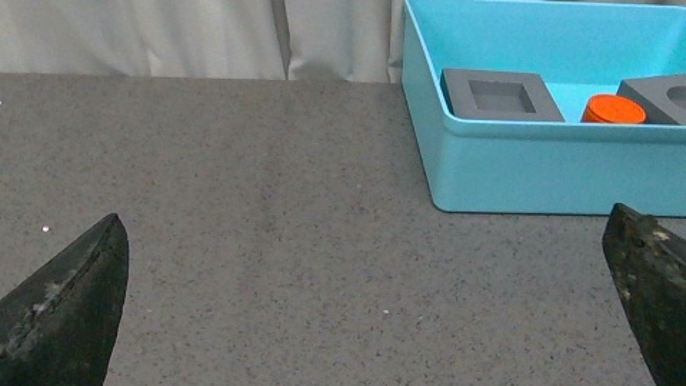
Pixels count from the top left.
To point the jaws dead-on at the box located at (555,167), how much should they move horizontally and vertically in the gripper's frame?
It's 0.19 m to the right and 0.19 m down.
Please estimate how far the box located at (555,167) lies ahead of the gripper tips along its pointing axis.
I'd say 0.30 m.
